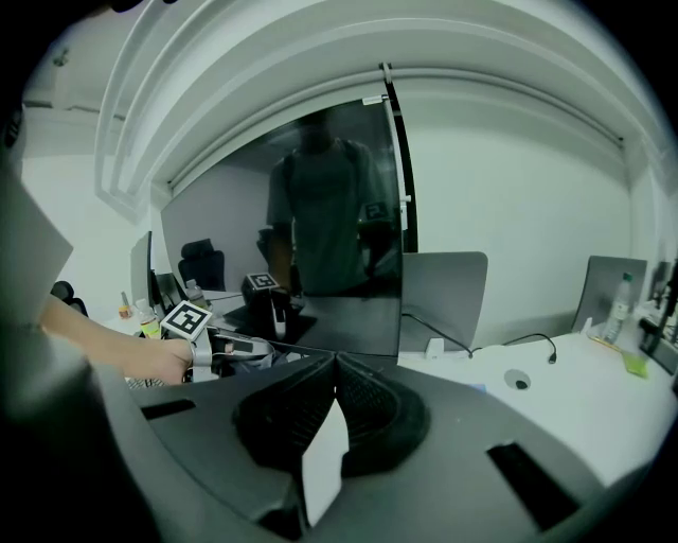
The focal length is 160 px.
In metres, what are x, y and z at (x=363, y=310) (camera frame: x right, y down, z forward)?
(0.032, 0.050, 0.211)

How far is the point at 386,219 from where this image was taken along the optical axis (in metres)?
0.171

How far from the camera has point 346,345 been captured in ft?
0.772

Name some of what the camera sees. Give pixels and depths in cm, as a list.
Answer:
- screen [328, 233]: 19.2 cm
- grey panel [445, 285]: 28.2 cm

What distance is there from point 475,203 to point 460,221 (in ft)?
0.291

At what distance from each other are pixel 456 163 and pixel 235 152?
0.646 metres

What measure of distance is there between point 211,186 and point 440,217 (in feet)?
2.096

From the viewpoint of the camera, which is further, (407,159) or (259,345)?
(407,159)

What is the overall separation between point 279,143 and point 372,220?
164 millimetres

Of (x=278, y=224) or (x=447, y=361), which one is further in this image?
(x=447, y=361)

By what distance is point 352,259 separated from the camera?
7.64 inches

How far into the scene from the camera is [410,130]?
441 mm

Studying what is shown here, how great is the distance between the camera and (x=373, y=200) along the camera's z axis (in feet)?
0.554

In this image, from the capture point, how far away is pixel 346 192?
173mm

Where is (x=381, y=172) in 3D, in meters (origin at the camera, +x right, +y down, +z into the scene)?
(0.046, -0.111, 0.157)

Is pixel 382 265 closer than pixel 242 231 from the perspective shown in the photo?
Yes

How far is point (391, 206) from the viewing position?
166 mm

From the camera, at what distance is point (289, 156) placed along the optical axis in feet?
0.577
